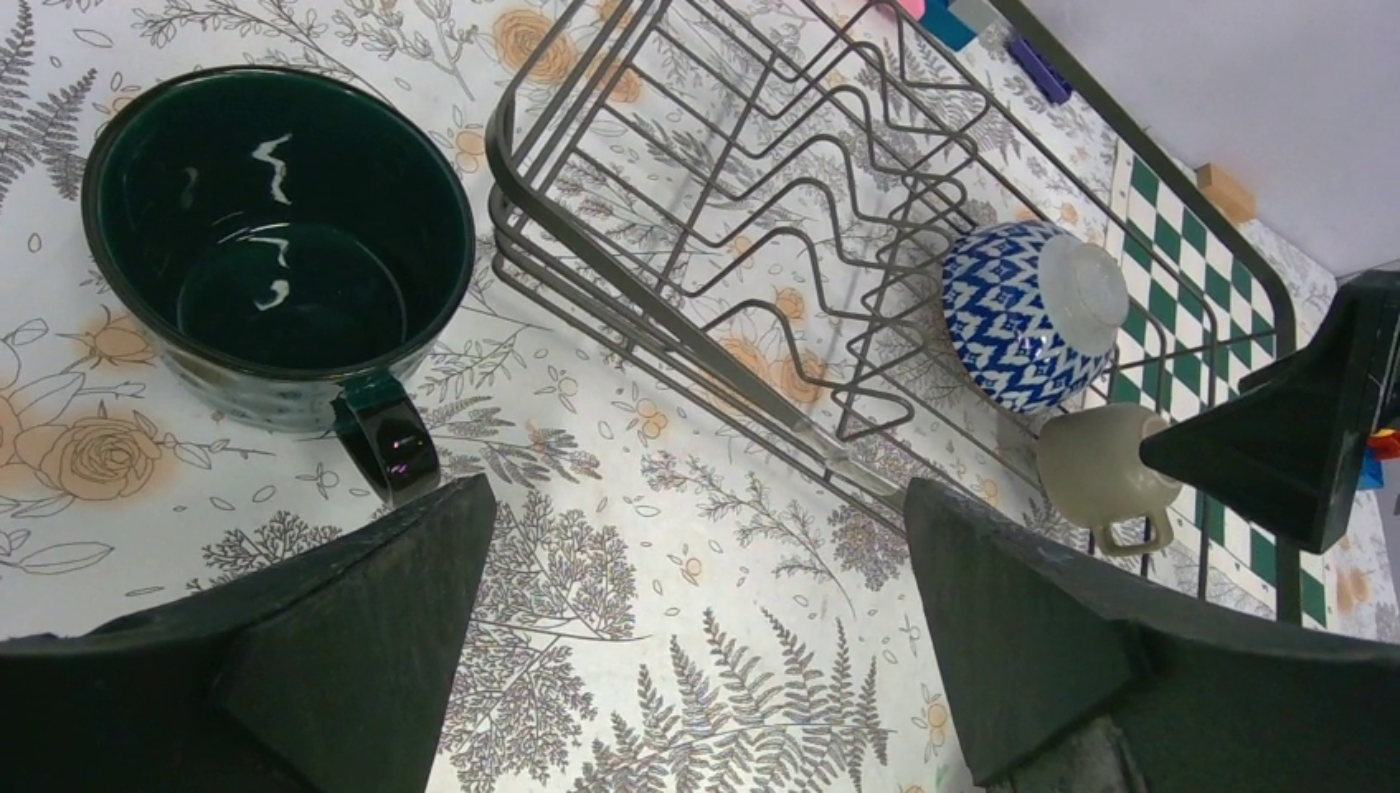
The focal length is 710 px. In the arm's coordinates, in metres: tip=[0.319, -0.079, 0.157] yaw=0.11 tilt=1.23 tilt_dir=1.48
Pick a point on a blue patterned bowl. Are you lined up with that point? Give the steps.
Blue patterned bowl: at (1032, 281)
Going straight down, the gripper lands at: (507, 555)
Gap right in the image ≈ 0.242 m
Gap up in the image ≈ 0.145 m
Image right, in the arm's axes = (cos(yaw), sin(yaw)) = (cos(0.11), sin(0.11)) = (0.994, 0.110)
Image up, in the arm's axes = (-sin(yaw), cos(yaw)) = (-0.110, 0.994)
Move = gap right · image right + gap up · image up = 0.242 · (0.994, 0.110) + 0.145 · (-0.110, 0.994) = (0.225, 0.171) m
New position = tip + move = (0.319, -0.079) + (0.225, 0.171) = (0.544, 0.092) m
Distance to move = √(0.225² + 0.171²) = 0.283 m
Lined up (within 0.02 m)? 0.283 ≥ 0.02, so no
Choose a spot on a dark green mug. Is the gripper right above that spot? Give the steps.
Dark green mug: at (279, 213)
Going straight down, the gripper lands at: (507, 555)
Gap right in the image ≈ -0.095 m
Gap up in the image ≈ 0.108 m
Image right, in the arm's axes = (cos(yaw), sin(yaw)) = (cos(0.11), sin(0.11)) = (0.994, 0.110)
Image up, in the arm's axes = (-sin(yaw), cos(yaw)) = (-0.110, 0.994)
Move = gap right · image right + gap up · image up = -0.095 · (0.994, 0.110) + 0.108 · (-0.110, 0.994) = (-0.106, 0.097) m
New position = tip + move = (0.319, -0.079) + (-0.106, 0.097) = (0.213, 0.018) m
Distance to move = √((-0.106)² + 0.097²) = 0.144 m
Lined up (within 0.02 m)? 0.144 ≥ 0.02, so no
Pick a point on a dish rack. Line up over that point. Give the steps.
Dish rack: at (737, 144)
Going straight down, the gripper lands at: (507, 555)
Gap right in the image ≈ 0.101 m
Gap up in the image ≈ 0.218 m
Image right, in the arm's axes = (cos(yaw), sin(yaw)) = (cos(0.11), sin(0.11)) = (0.994, 0.110)
Image up, in the arm's axes = (-sin(yaw), cos(yaw)) = (-0.110, 0.994)
Move = gap right · image right + gap up · image up = 0.101 · (0.994, 0.110) + 0.218 · (-0.110, 0.994) = (0.076, 0.228) m
New position = tip + move = (0.319, -0.079) + (0.076, 0.228) = (0.395, 0.149) m
Distance to move = √(0.076² + 0.228²) = 0.240 m
Lined up before moving (within 0.02 m)? 0.240 ≥ 0.02, so no
